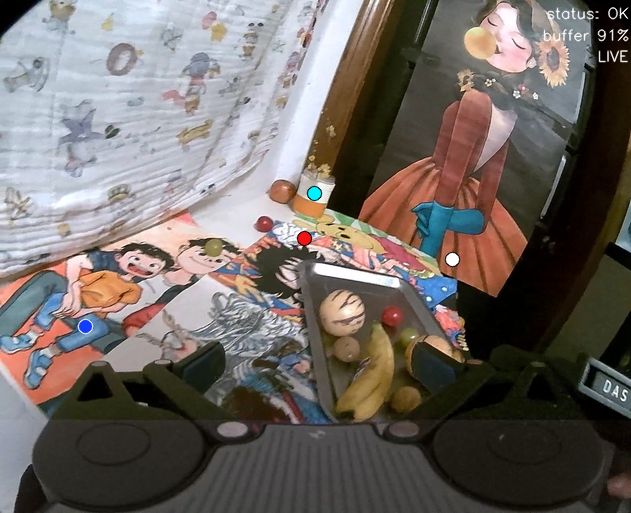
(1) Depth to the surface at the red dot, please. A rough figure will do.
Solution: 55 cm
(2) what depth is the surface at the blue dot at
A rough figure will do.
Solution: 20 cm
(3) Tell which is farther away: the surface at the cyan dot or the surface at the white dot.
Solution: the surface at the white dot
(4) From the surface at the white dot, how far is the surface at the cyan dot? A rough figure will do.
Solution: 57 cm
